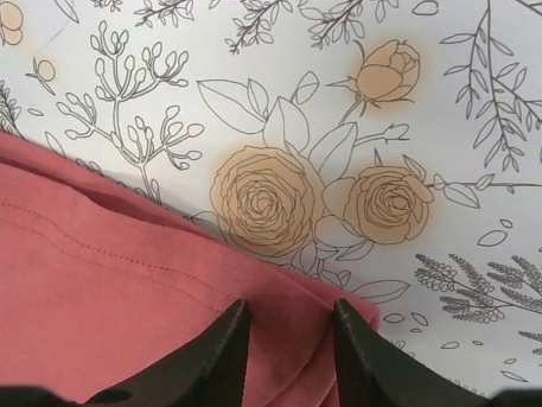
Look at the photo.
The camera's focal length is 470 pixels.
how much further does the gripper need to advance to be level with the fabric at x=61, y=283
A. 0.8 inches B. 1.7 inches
A
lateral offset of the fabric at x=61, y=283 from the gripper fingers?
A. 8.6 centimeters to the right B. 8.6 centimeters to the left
B
